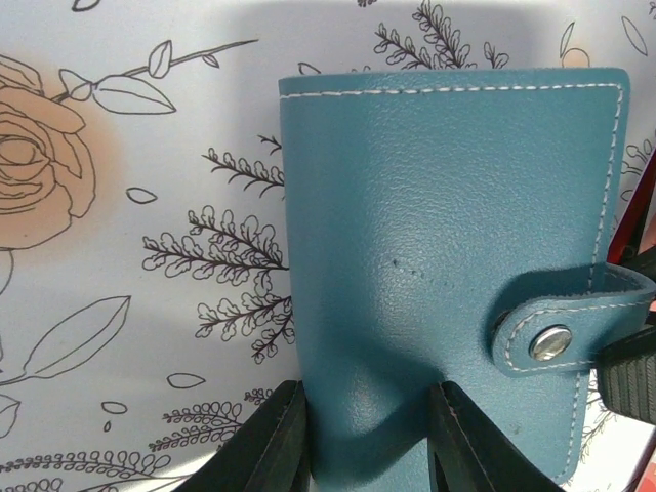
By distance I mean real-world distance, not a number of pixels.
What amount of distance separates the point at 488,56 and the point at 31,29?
0.275 ft

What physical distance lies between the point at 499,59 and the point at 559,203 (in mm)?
36

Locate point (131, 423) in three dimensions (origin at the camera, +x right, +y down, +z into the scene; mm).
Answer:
(-38, 34, 88)

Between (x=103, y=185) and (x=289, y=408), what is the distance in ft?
0.164

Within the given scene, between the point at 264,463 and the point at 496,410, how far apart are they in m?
0.058

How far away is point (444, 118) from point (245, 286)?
49mm

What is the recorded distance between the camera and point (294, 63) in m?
0.082

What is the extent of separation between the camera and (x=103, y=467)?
88 millimetres

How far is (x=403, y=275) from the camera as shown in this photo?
0.259 ft

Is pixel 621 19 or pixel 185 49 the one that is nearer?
pixel 185 49

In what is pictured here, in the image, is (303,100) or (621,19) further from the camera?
(621,19)

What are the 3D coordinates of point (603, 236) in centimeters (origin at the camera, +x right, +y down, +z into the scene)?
(6.0, -0.2, 9.2)

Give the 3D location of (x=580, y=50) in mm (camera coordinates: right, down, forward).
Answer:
(62, -48, 103)

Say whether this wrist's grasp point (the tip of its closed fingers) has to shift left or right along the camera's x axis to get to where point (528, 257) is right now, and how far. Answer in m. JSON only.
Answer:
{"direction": "right", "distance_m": 0.031}

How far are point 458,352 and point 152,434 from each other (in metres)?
0.063

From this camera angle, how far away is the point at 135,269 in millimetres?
82

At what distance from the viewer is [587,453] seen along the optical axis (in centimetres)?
14.4

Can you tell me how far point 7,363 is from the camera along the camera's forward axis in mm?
78

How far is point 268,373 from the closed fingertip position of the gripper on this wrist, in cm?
2.3

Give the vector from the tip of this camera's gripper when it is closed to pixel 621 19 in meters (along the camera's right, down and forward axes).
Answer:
(0.064, -0.091, 0.010)

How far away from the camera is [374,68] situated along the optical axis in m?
0.087

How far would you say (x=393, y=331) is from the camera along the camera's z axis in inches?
3.24

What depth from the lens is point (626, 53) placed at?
10.8 centimetres
